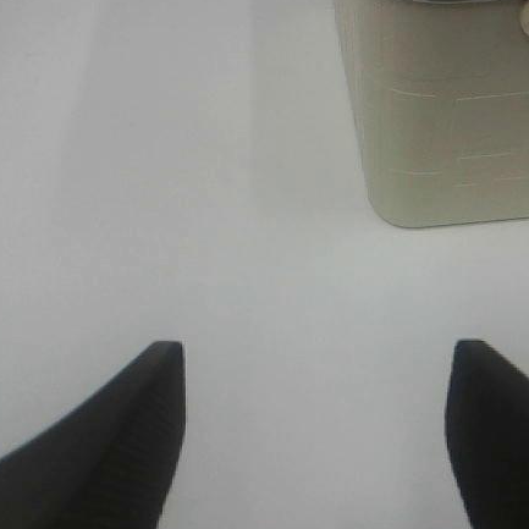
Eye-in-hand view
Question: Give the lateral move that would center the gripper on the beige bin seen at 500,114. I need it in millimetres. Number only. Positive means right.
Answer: 112

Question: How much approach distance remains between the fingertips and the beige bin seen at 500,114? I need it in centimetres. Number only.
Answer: 25.0

